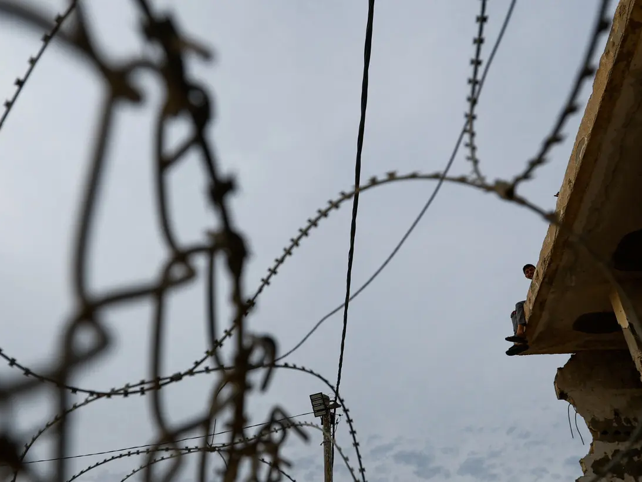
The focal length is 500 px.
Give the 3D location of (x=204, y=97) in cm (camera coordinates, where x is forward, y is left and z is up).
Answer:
(123, 28, 35)

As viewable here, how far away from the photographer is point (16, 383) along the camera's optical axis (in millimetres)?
1139

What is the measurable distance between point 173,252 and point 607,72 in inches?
156

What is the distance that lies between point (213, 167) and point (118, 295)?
389 millimetres

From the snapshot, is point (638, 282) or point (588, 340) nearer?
point (638, 282)

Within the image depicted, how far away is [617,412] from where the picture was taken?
258 inches

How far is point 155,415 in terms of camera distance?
133 centimetres

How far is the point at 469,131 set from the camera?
2328 mm

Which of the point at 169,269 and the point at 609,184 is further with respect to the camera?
the point at 609,184

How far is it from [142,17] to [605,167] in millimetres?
4402

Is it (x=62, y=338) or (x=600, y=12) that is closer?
(x=62, y=338)

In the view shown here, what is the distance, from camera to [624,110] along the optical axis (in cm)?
406

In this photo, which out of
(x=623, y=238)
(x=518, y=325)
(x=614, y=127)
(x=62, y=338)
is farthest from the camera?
(x=518, y=325)

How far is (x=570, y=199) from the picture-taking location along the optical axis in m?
4.73

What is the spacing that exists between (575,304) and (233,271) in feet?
18.1

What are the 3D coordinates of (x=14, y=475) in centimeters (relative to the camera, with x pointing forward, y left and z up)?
(119, 72, -55)

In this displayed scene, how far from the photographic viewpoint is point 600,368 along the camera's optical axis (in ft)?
22.5

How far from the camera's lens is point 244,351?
147 centimetres

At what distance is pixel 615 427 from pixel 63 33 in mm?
7476

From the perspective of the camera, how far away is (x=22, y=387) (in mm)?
1132

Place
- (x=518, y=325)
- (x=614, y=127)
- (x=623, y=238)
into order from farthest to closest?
(x=518, y=325)
(x=623, y=238)
(x=614, y=127)

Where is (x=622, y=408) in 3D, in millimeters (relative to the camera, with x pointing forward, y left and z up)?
(6541, -3958, -2200)

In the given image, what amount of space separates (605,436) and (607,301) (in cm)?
199
